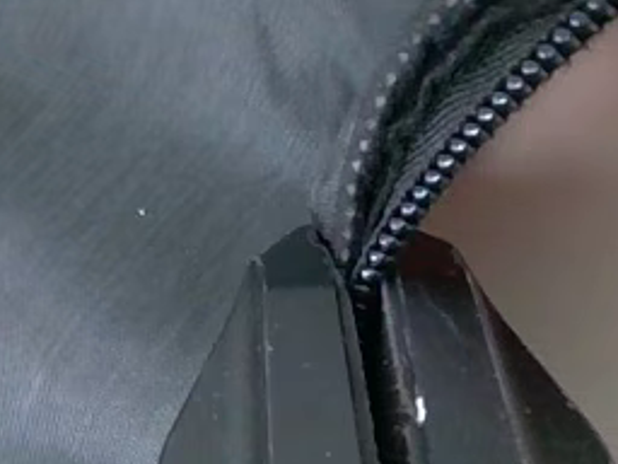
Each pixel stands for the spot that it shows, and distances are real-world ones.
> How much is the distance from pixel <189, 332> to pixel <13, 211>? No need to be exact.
3 centimeters
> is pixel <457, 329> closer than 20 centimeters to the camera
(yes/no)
Yes
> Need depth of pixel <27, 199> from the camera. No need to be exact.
12 centimeters
